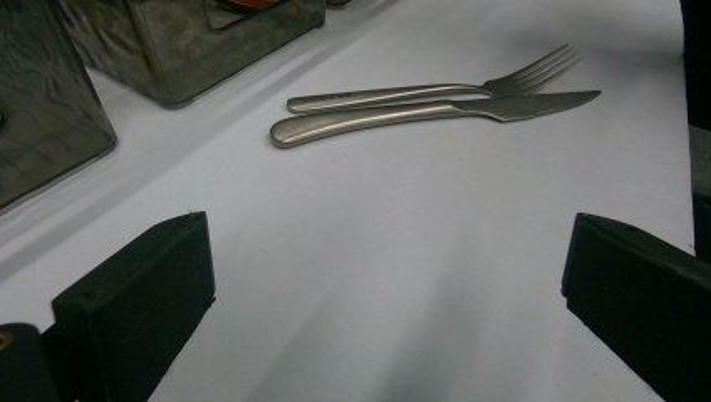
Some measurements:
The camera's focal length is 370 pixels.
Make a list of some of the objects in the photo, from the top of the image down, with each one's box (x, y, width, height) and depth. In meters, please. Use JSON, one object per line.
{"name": "transparent gray plastic container", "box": [59, 0, 266, 107], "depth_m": 0.182}
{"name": "transparent gray plastic container", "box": [0, 0, 116, 209], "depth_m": 0.150}
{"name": "silver fork", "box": [287, 45, 293, 69], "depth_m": 0.262}
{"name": "silver table knife", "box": [270, 90, 330, 57], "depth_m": 0.194}

